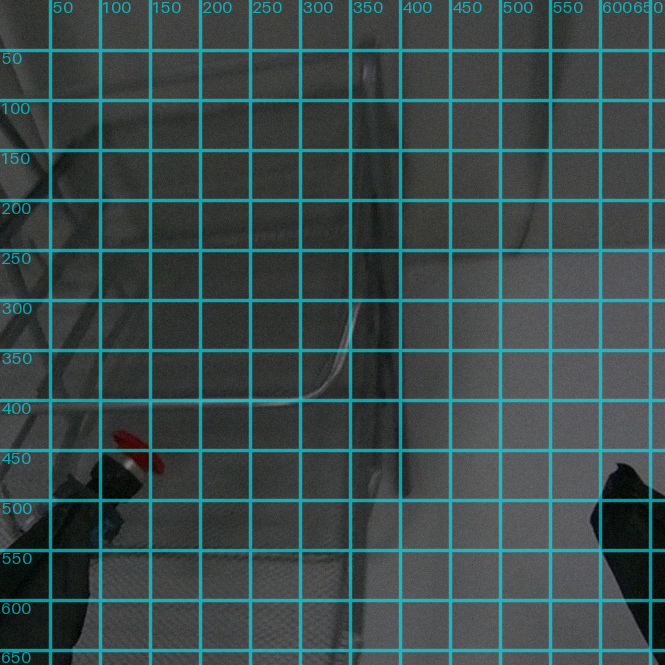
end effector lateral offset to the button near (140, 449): Left by 8.1 centimetres.
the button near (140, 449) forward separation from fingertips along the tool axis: 20.0 centimetres.
